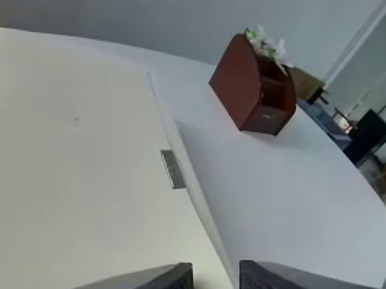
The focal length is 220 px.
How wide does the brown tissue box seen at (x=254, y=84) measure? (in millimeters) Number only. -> 171
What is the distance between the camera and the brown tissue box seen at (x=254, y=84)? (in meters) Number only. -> 0.337
